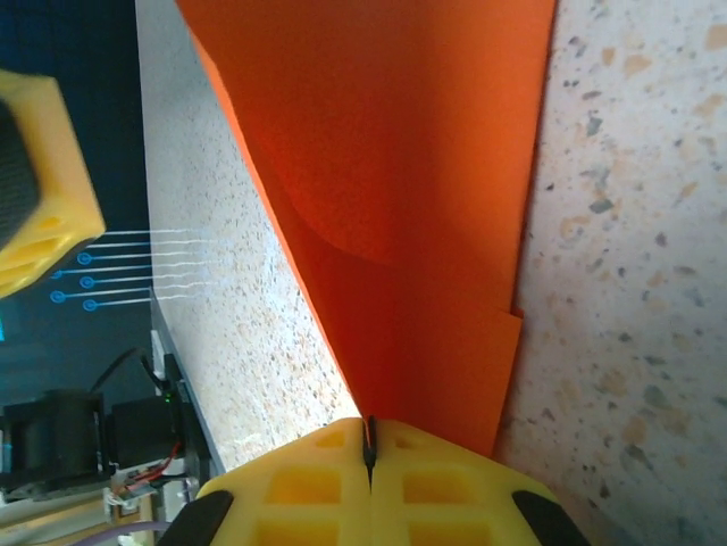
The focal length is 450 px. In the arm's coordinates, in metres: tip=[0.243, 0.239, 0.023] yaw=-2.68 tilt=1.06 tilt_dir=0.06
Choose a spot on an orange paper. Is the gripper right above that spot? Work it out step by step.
Orange paper: pixel (382, 116)
Spot straight below the gripper: (440, 422)
Gap right in the picture ≈ 0.004 m
Gap up in the picture ≈ 0.065 m
Picture right, in the arm's axes = (cos(yaw), sin(yaw)) = (cos(-2.68), sin(-2.68)) = (-0.895, -0.445)
Picture up, in the arm's axes = (-sin(yaw), cos(yaw)) = (0.445, -0.895)
Move = gap right * picture right + gap up * picture up = 0.004 * (-0.895, -0.445) + 0.065 * (0.445, -0.895) = (0.025, -0.060) m
Target = tip + move = (0.243, 0.239) + (0.025, -0.060) = (0.268, 0.179) m
Distance to move = sqrt(0.025^2 + (-0.060)^2) = 0.065 m
Lined up (within 0.02 m)? 0.065 >= 0.02, so no
